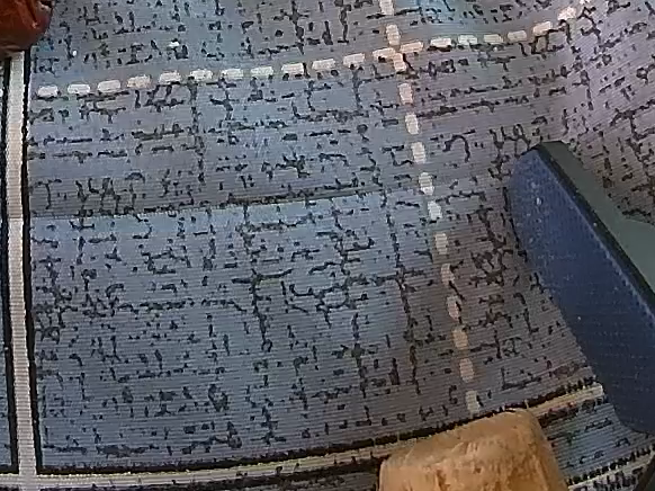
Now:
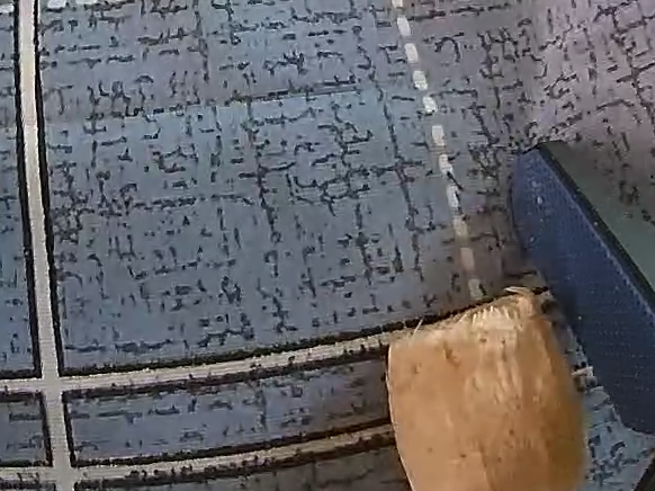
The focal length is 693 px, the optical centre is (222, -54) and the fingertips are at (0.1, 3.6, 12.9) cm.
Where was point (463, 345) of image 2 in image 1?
[456, 474]
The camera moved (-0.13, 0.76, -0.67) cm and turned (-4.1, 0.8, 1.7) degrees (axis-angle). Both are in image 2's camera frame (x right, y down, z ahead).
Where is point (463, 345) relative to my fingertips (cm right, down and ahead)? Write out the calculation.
In image 1: (456, 474)
Lens distortion: too large to triangulate
Depth: about 8.0 cm
Right of the camera: about 3.3 cm
Down from the camera: about 5.5 cm
From the fingertips = (right, down, depth) - fingertips = (3.3, 5.5, 8.0) - (0.1, 3.6, 12.9) = (3.2, 1.9, -4.9) cm
Between the fingers? no
